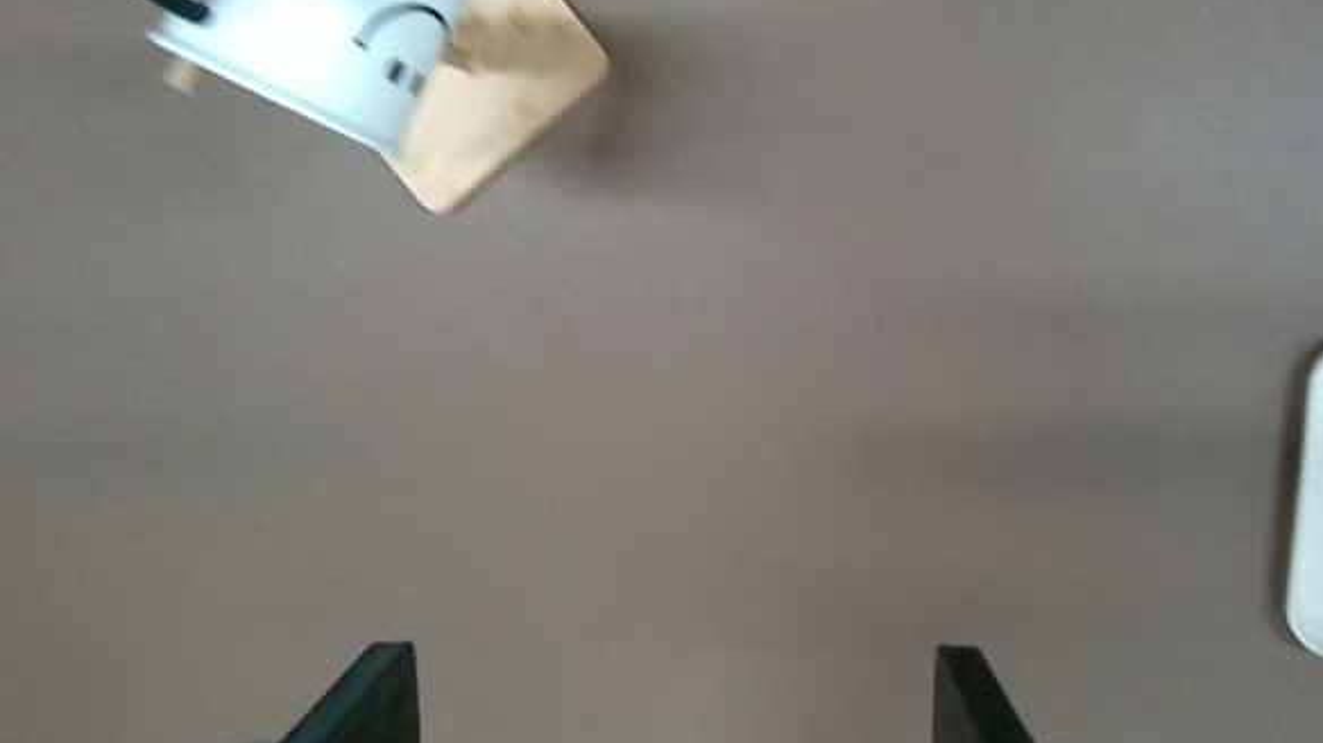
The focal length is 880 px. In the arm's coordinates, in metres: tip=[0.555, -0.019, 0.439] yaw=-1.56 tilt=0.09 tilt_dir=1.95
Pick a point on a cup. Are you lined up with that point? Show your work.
Cup: pixel (340, 44)
Going straight down, the gripper lands at: (769, 374)
Error right in the image ~ -0.138 m
Error up in the image ~ 0.159 m
Image right, in the arm's axes = (cos(yaw), sin(yaw)) = (cos(-1.56), sin(-1.56)) = (0.011, -1.000)
Image up, in the arm's axes = (-sin(yaw), cos(yaw)) = (1.000, 0.011)
Move = error right * image right + error up * image up = -0.138 * (0.011, -1.000) + 0.159 * (1.000, 0.011) = (0.157, 0.140) m
New position = tip + move = (0.555, -0.019) + (0.157, 0.140) = (0.712, 0.121) m
Distance to move = sqrt(0.157**2 + 0.140**2) = 0.210 m
Lined up (within 0.02 m)? 0.210 >= 0.02, so no
